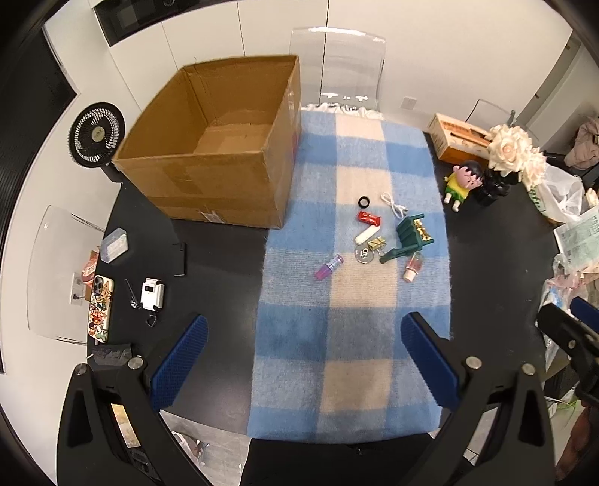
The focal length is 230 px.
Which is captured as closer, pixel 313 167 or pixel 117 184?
pixel 313 167

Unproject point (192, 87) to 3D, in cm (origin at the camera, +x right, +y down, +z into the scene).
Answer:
(-27.1, -38.3, 40.4)

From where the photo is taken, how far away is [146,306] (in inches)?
14.66

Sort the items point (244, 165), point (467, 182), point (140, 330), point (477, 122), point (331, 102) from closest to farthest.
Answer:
1. point (244, 165)
2. point (140, 330)
3. point (467, 182)
4. point (331, 102)
5. point (477, 122)

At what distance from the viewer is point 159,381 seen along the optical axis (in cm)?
6.1

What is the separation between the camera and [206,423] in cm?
32.4

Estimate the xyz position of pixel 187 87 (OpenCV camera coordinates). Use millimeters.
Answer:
(-274, -374, 389)

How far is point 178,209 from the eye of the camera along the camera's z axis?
1.301 ft

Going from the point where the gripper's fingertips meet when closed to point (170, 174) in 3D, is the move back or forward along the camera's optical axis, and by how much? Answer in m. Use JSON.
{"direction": "forward", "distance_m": 0.150}

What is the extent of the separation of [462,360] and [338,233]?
0.389 m

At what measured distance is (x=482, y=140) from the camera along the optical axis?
1.591ft

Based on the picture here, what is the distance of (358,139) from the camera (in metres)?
0.529

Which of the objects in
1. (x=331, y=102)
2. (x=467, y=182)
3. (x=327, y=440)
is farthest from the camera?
(x=331, y=102)

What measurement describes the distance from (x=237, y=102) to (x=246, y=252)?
1.217ft

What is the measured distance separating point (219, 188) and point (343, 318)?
0.301m

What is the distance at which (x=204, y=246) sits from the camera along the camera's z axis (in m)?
0.439

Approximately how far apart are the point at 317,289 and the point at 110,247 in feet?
1.726

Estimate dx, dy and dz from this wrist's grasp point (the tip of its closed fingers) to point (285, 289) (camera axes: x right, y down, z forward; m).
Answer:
(-0.034, 0.042, 0.282)

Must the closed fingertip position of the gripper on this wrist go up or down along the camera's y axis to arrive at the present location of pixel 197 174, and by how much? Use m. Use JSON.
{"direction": "up", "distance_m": 0.134}

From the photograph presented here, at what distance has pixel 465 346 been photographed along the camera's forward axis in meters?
0.374

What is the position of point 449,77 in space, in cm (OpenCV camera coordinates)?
(85.1, -99.9, 86.9)

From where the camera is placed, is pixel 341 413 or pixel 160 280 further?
pixel 160 280

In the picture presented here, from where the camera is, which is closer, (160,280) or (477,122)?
(160,280)

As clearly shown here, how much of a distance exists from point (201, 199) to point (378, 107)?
1045 millimetres

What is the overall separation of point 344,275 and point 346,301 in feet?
0.163

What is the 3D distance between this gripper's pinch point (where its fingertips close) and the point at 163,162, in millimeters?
274

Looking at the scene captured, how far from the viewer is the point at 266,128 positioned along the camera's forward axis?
0.522 metres
